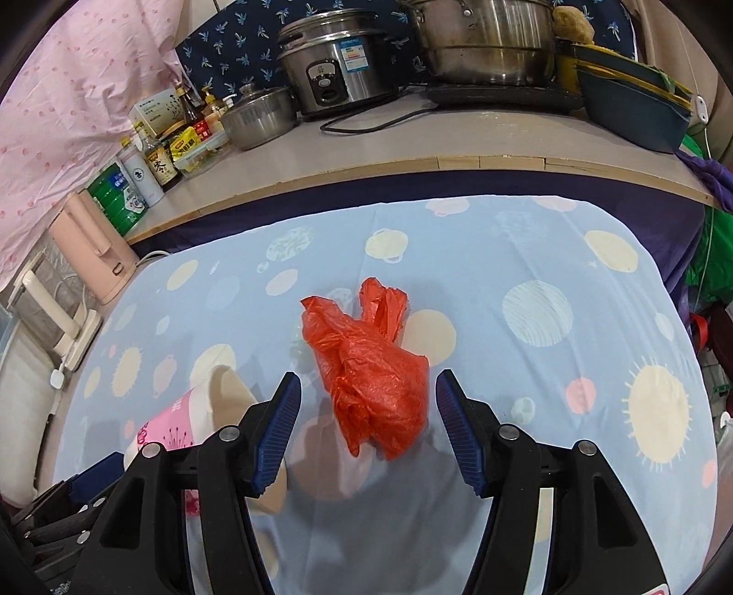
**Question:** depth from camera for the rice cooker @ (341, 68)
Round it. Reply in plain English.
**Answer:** Measured from the camera, the rice cooker @ (341, 68) is 41 cm away.

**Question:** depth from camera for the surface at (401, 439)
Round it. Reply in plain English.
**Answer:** Measured from the camera, the surface at (401, 439) is 12 cm away.

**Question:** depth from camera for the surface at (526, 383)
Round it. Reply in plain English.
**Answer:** Measured from the camera, the surface at (526, 383) is 13 cm away.

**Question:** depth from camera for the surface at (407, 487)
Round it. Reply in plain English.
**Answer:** Measured from the camera, the surface at (407, 487) is 11 cm away.

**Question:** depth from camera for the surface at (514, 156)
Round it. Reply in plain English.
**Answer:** Measured from the camera, the surface at (514, 156) is 23 cm away.

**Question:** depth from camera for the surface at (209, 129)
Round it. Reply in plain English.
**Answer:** Measured from the camera, the surface at (209, 129) is 66 cm away.

